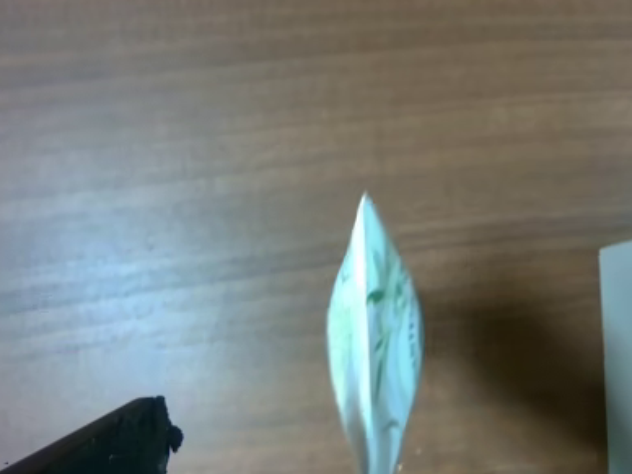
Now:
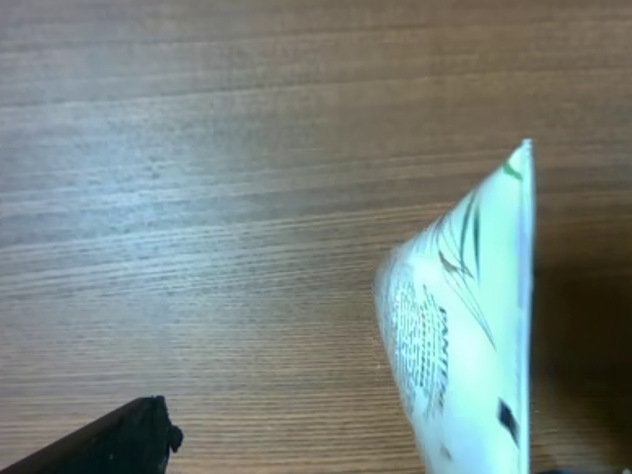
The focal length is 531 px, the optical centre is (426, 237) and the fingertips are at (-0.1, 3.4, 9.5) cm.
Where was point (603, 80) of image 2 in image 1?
[516, 153]
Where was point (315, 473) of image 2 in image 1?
out of view
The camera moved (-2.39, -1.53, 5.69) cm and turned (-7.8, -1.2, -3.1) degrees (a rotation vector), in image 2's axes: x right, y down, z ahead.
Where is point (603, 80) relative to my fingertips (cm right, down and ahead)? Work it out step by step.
Match in image 1: (516, 153)
Lens distortion: small
With the camera's turn undone = (516, 153) rotated by (7.8, 1.2, 3.1) degrees = (537, 82)
Parallax in x = 537 - 603 = -66 px
Pixels from centre = 537 - 426 = 111 px
Depth = (focal length × move right - pixels from centre × move ahead) / parallax = (531 × (-2.39) - 111 × 5.69) / (-66) = (-1269.09 - 631.59) / (-66) = -1900.68 / (-66) = 28.8 cm
Right of the camera = (x - centre x) × depth / focal length = (603 - 426) × 28.8 / 531 = 9.6 cm
Down from the camera = (y - centre y) × depth / focal length = (80 - 237) × 28.8 / 531 = -8.5 cm
Offset = (right, down, depth) - fingertips = (9.6, -8.5, 28.8) - (-0.1, 3.4, 9.5) = (9.7, -11.9, 19.3) cm
Between the fingers? no
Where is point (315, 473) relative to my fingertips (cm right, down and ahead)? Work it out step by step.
Match in image 1: out of view, so can't triangulate
Depth ≈ 27.8 cm
Right of the camera = (x - centre x) × depth / focal length = (315 - 426) × 27.8 / 531 = -5.8 cm
Down from the camera = (y - centre y) × depth / focal length = (473 - 237) × 27.8 / 531 = 12.4 cm
Offset = (right, down, depth) - fingertips = (-5.8, 12.4, 27.8) - (-0.1, 3.4, 9.5) = (-5.7, 9.0, 18.3) cm
Between the fingers? no
